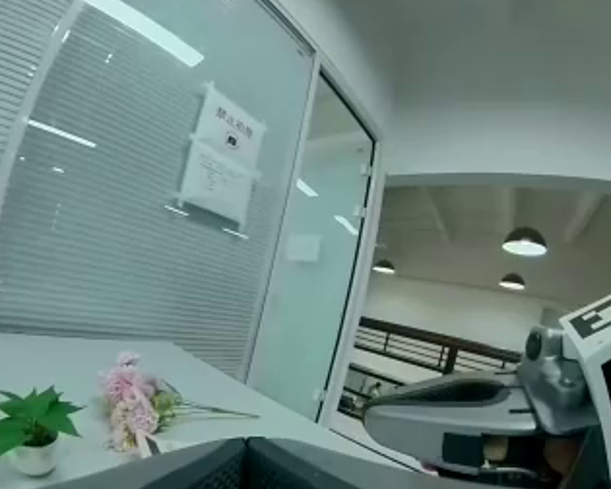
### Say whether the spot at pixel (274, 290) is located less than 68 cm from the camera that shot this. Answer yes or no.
no

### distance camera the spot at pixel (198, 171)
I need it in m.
1.057

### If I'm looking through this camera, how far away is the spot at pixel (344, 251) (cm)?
226.8

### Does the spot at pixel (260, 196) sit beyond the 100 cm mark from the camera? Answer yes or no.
yes

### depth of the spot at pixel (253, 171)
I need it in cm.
129.6

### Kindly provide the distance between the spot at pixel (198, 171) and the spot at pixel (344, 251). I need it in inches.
56.3

